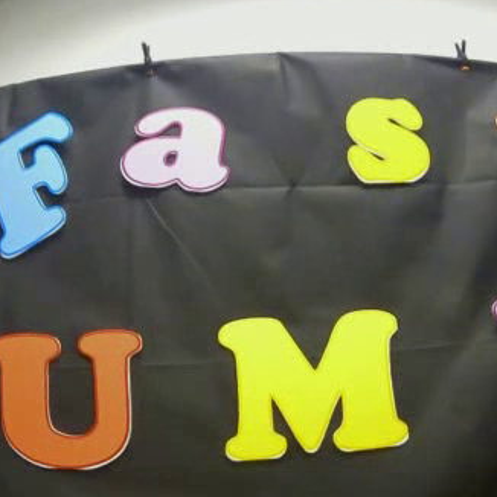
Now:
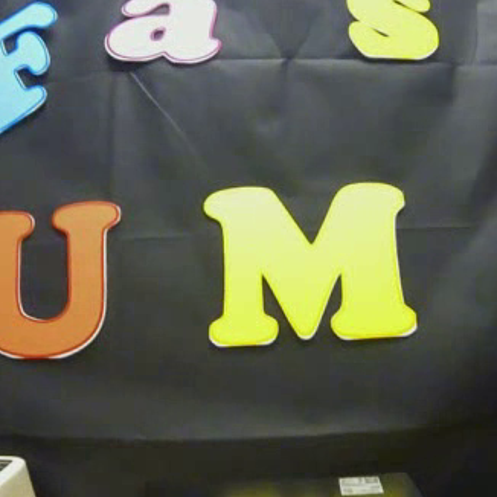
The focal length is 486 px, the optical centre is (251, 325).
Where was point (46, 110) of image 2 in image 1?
[66, 232]
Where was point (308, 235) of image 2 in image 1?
[312, 361]
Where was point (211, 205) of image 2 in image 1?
[224, 335]
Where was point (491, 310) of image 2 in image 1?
[475, 416]
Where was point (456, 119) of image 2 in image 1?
[444, 241]
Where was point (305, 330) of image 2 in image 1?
[311, 444]
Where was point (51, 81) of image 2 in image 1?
[69, 202]
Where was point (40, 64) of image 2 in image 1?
[58, 183]
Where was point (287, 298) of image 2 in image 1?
[294, 417]
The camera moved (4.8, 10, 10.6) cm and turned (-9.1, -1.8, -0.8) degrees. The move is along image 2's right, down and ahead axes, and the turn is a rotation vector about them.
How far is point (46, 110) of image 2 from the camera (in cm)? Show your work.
In image 1: (66, 232)
Lens distortion: too large to triangulate
Depth by eye ≈ 79.5 cm
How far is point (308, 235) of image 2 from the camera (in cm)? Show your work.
In image 1: (312, 361)
Lens distortion: too large to triangulate
Depth by eye ≈ 80.2 cm
